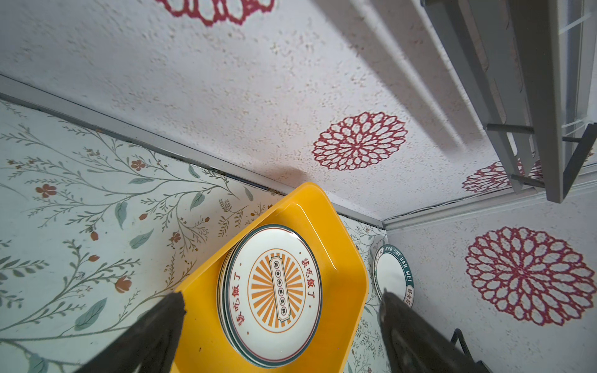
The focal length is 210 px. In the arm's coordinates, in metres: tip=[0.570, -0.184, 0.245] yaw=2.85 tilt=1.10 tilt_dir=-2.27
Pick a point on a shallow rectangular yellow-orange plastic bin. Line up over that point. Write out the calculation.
Shallow rectangular yellow-orange plastic bin: at (303, 211)
Spot straight below the gripper: (158, 306)
Error right in the image ≈ 0.246 m
Error up in the image ≈ 0.171 m
Image right, in the arm's axes = (cos(yaw), sin(yaw)) = (cos(2.85), sin(2.85)) = (-0.958, 0.287)
Image up, in the arm's axes = (-sin(yaw), cos(yaw)) = (-0.287, -0.958)
Move = error right × image right + error up × image up = 0.246 × (-0.958, 0.287) + 0.171 × (-0.287, -0.958) = (-0.285, -0.093) m
Goal = tip + move = (0.570, -0.184) + (-0.285, -0.093) = (0.285, -0.277) m
Distance to move = √((-0.285)² + (-0.093)²) = 0.300 m
Lined up already (within 0.02 m)? 0.300 ≥ 0.02, so no
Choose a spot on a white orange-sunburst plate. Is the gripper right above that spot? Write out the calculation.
White orange-sunburst plate: at (272, 299)
Spot straight below the gripper: (158, 306)
Error right in the image ≈ 0.148 m
Error up in the image ≈ 0.007 m
Image right, in the arm's axes = (cos(yaw), sin(yaw)) = (cos(2.85), sin(2.85)) = (-0.958, 0.287)
Image up, in the arm's axes = (-sin(yaw), cos(yaw)) = (-0.287, -0.958)
Move = error right × image right + error up × image up = 0.148 × (-0.958, 0.287) + 0.007 × (-0.287, -0.958) = (-0.144, 0.036) m
Goal = tip + move = (0.570, -0.184) + (-0.144, 0.036) = (0.426, -0.148) m
Distance to move = √((-0.144)² + 0.036²) = 0.148 m
Lined up (within 0.02 m)? 0.148 ≥ 0.02, so no
